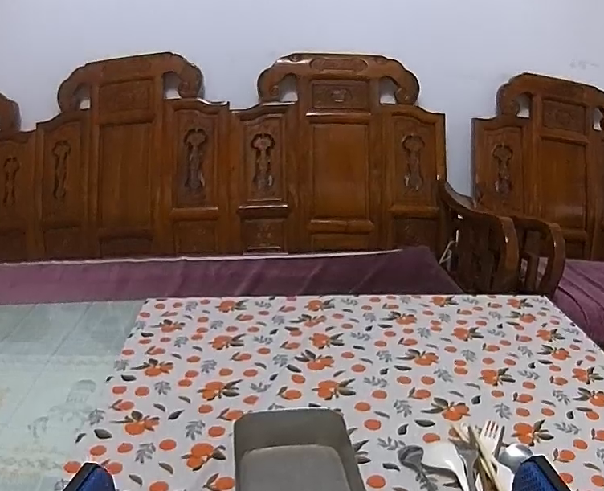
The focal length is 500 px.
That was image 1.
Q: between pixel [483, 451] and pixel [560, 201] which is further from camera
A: pixel [560, 201]
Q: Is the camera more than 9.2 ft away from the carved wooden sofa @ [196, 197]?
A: No.
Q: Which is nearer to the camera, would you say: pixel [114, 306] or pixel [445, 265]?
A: pixel [114, 306]
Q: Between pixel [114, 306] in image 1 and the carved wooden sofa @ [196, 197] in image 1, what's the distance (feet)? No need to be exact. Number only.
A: 2
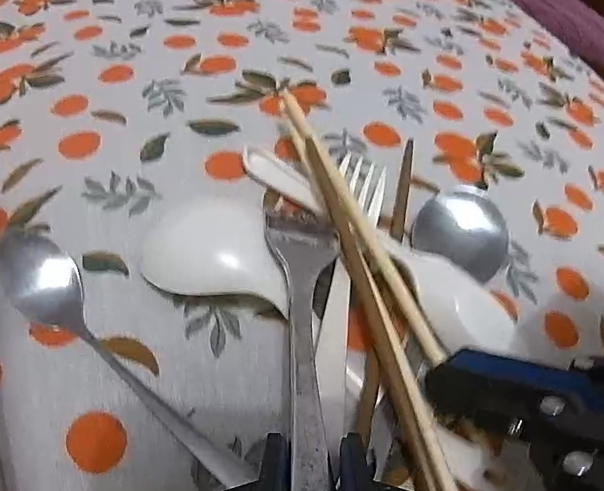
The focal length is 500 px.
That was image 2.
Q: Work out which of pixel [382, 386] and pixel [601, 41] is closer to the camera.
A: pixel [382, 386]
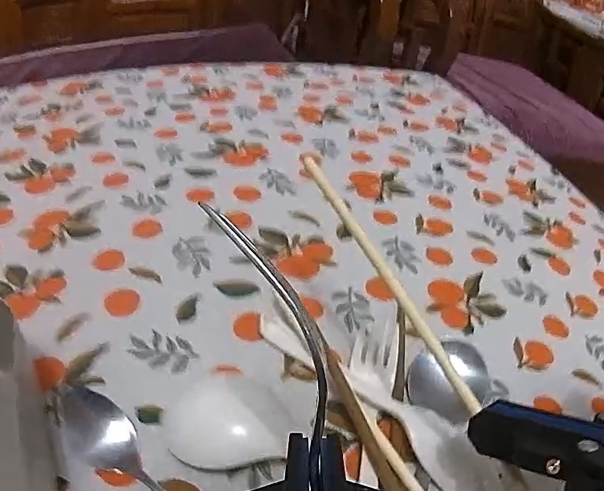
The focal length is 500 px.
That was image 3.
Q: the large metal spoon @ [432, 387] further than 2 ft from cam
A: No.
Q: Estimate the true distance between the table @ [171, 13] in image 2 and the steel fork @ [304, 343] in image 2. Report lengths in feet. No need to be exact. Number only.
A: 1
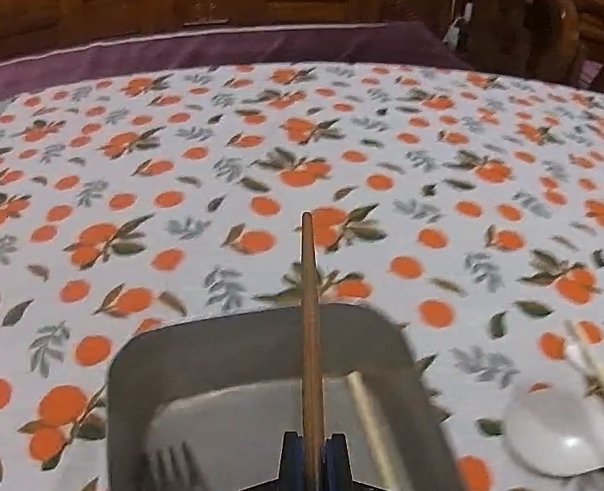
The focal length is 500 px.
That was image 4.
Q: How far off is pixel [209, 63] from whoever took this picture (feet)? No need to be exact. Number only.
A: 3
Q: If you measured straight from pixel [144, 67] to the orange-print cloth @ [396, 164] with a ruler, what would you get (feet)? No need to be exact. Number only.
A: 2
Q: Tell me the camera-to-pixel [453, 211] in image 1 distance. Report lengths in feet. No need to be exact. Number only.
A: 5
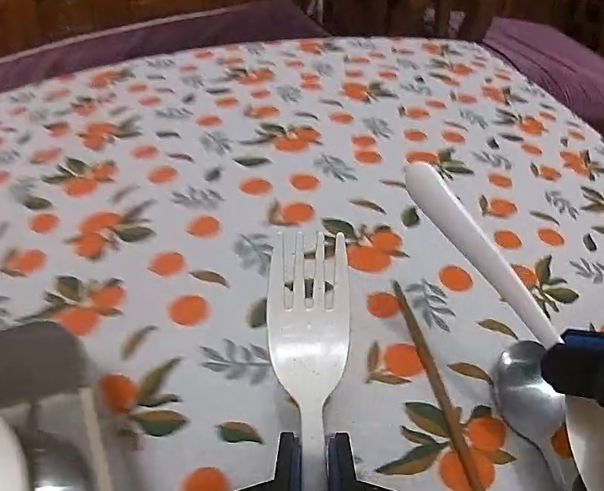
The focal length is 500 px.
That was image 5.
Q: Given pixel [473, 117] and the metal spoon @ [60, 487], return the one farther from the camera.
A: pixel [473, 117]
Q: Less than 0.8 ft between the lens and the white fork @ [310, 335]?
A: Yes.
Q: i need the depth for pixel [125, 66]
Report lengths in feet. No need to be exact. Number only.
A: 2
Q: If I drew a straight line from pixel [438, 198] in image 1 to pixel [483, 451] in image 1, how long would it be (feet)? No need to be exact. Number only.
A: 4
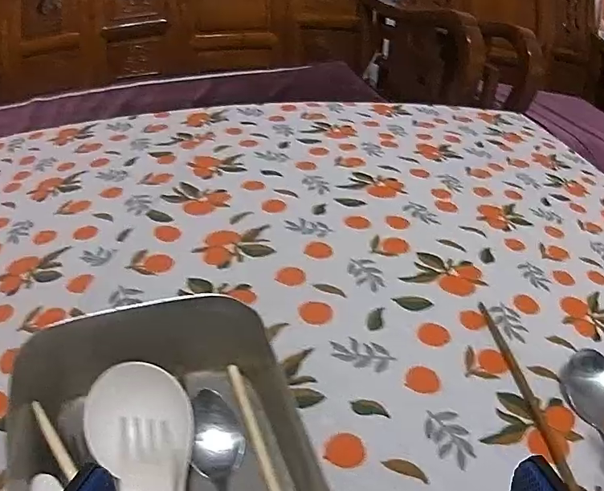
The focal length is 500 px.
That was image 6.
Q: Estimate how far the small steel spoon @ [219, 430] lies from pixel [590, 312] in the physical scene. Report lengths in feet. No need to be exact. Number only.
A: 1
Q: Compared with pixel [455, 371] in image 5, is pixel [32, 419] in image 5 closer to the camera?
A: Yes.
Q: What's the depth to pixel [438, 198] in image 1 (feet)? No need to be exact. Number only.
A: 5
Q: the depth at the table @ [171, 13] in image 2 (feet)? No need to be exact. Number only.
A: 1
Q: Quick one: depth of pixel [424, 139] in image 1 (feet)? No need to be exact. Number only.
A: 5
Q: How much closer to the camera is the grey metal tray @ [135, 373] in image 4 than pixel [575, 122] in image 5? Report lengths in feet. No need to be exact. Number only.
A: 1
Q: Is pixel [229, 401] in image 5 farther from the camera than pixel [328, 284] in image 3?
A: No.
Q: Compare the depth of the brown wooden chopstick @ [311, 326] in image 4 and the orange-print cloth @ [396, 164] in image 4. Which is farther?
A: orange-print cloth
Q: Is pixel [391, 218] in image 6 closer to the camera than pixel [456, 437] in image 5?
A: No.
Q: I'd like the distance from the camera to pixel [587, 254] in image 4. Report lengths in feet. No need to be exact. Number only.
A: 1
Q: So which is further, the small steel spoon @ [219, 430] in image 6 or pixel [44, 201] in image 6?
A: pixel [44, 201] in image 6
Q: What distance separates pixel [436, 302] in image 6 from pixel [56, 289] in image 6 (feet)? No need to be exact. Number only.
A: 1
